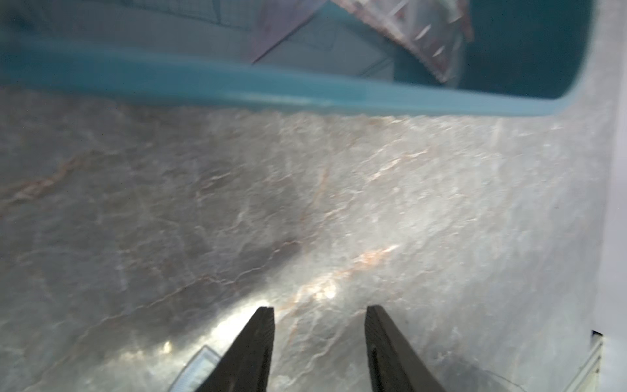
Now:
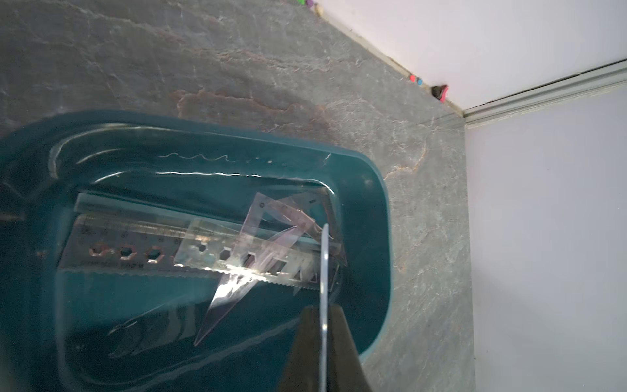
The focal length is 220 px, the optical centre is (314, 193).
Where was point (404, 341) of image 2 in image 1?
[527, 213]
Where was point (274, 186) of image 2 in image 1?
out of view
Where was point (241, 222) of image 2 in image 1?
out of view
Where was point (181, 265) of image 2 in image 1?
out of view
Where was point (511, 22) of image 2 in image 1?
out of view
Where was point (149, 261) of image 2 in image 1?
out of view
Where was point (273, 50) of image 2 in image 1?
out of view
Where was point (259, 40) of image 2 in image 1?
out of view
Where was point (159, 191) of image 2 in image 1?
out of view
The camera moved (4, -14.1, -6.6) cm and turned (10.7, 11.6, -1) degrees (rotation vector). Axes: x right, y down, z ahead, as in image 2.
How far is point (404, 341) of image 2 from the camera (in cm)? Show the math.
In image 1: (527, 213)
Lens distortion: small, but non-square pixels can throw off triangulation
Depth by eye ≈ 33.5 cm
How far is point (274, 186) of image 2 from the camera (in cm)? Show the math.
In image 1: out of view, so can't triangulate
Depth by eye ≈ 20.6 cm
